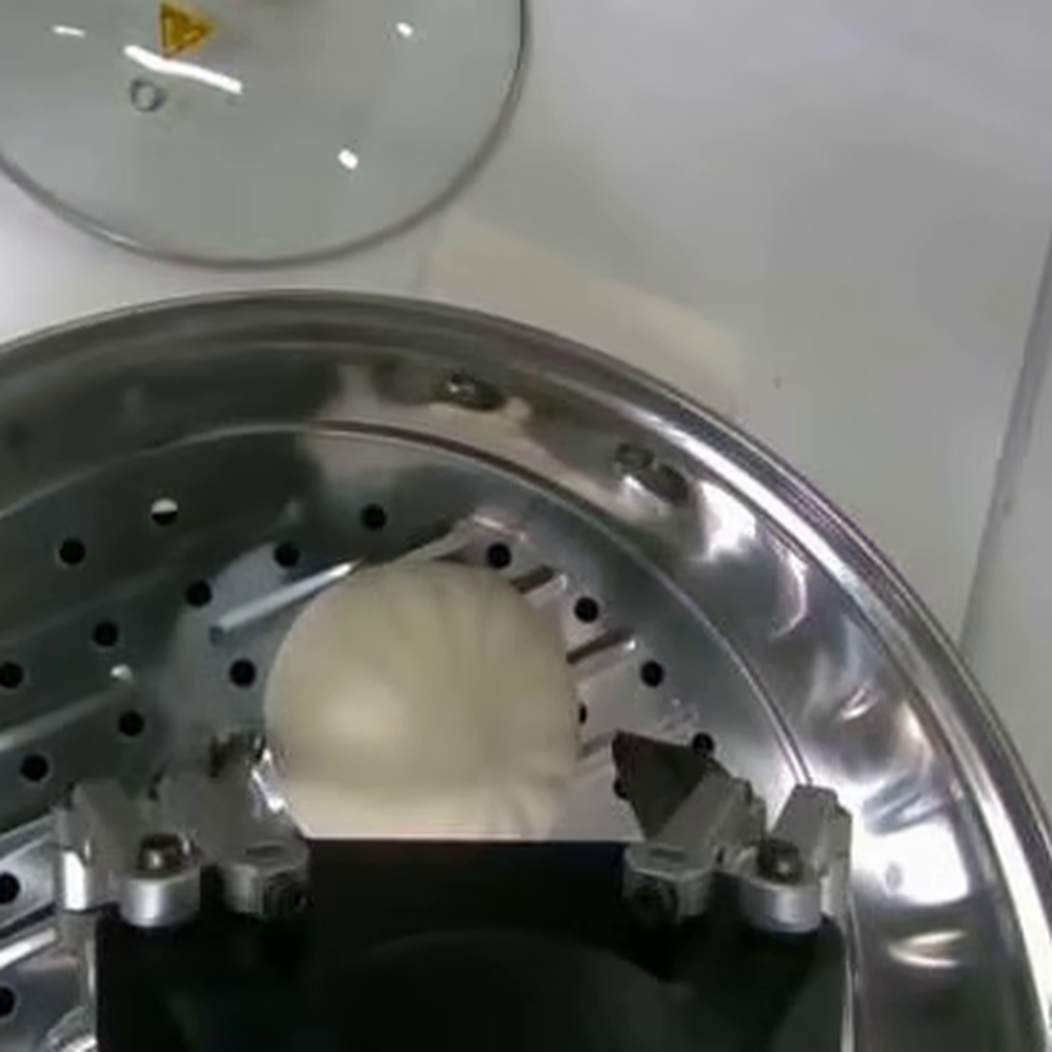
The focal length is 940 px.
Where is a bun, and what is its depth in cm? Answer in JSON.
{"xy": [418, 704], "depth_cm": 23.7}
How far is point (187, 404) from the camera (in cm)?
22.0
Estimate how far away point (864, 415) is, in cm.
44.6
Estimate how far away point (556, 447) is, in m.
0.229
